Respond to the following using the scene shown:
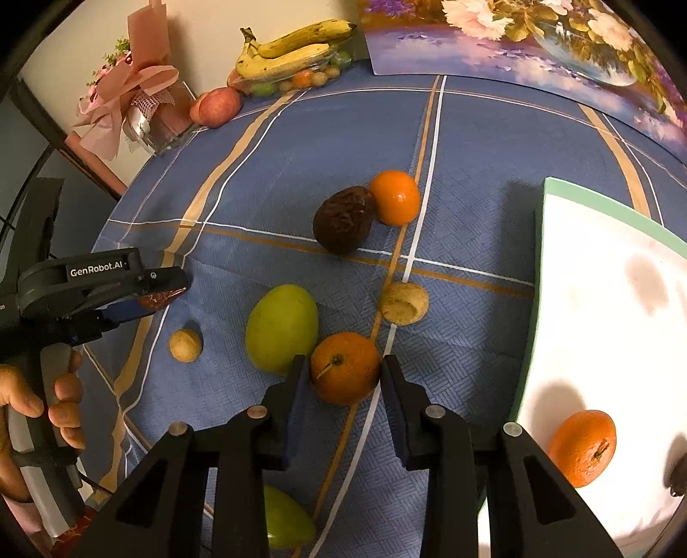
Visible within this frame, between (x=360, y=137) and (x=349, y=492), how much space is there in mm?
269

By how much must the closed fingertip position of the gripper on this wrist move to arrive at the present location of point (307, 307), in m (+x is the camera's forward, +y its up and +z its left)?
(0.004, 0.030, 0.019)

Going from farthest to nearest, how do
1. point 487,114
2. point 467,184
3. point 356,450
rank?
point 487,114
point 467,184
point 356,450

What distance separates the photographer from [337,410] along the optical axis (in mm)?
132

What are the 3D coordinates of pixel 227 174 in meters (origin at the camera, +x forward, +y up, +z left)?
(0.255, 0.137, 0.129)

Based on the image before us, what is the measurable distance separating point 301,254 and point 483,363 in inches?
5.26

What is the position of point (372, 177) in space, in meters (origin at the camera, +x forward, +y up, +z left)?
(0.187, 0.090, -0.023)

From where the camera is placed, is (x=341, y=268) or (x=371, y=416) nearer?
(x=371, y=416)

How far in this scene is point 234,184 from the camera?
242 mm

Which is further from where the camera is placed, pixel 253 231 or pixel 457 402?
pixel 253 231

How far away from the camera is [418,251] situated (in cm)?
15.4

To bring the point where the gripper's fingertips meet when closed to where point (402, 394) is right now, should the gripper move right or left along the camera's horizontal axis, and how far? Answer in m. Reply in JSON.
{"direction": "right", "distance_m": 0.021}

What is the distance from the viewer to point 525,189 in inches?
5.67

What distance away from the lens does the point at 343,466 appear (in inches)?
4.67

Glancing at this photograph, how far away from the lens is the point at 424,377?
4.96 inches

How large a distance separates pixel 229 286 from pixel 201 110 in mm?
364

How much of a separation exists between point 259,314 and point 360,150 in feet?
0.54

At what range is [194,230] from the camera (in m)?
0.23

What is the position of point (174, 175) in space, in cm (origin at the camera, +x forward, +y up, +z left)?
(32.2, 18.7, 26.2)

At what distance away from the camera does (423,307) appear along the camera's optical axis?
0.12 m

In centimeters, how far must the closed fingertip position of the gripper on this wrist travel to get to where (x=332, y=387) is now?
1.8

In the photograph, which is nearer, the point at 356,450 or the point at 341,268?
the point at 356,450

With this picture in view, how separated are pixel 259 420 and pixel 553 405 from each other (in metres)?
0.14

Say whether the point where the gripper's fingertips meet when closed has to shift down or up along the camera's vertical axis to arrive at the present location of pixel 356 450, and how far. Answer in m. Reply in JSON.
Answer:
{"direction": "down", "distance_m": 0.045}

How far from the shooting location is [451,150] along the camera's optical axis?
0.17m

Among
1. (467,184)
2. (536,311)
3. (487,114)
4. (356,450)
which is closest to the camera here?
(536,311)

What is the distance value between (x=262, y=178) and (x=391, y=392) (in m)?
0.22
